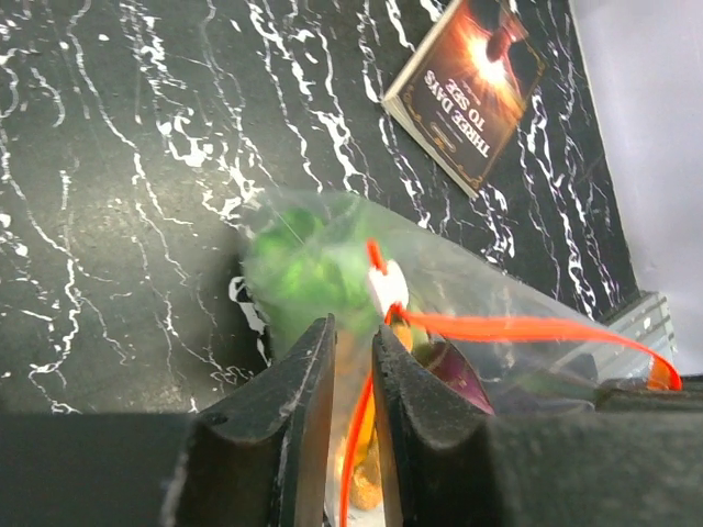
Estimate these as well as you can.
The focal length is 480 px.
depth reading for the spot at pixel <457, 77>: 49.1 cm
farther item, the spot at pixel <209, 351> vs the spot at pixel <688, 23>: the spot at pixel <688, 23>
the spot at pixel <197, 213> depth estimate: 37.1 cm
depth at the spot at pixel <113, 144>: 34.4 cm
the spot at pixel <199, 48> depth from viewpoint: 37.6 cm
